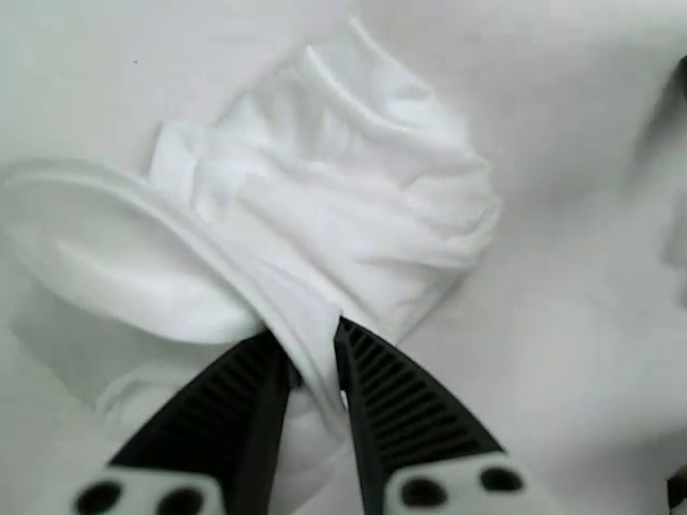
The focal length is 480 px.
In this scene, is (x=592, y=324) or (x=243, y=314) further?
(x=592, y=324)

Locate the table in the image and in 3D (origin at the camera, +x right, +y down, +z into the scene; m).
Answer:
(580, 322), at (0.101, 0.028, 0.208)

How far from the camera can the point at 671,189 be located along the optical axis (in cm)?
19.6

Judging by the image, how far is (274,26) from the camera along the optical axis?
187 mm

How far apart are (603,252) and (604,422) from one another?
0.252ft

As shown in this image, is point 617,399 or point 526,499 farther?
point 617,399

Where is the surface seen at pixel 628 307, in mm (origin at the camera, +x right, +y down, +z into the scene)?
(120, 21, 206)

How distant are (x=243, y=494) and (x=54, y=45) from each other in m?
0.189

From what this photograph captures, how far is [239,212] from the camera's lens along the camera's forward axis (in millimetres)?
206

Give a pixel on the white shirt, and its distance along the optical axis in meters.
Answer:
[354, 203], 0.211 meters

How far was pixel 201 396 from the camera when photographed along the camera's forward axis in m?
0.109

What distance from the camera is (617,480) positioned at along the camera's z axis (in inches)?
8.70

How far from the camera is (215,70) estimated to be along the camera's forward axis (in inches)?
7.53

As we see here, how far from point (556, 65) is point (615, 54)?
0.023 m

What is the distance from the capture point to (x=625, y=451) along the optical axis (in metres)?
0.218

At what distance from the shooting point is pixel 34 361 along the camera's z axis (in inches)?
8.49

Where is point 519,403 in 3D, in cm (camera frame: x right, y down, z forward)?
(7.7, 6.5, 21.5)

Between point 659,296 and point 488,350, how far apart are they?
74mm

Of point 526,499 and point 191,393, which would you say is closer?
point 526,499
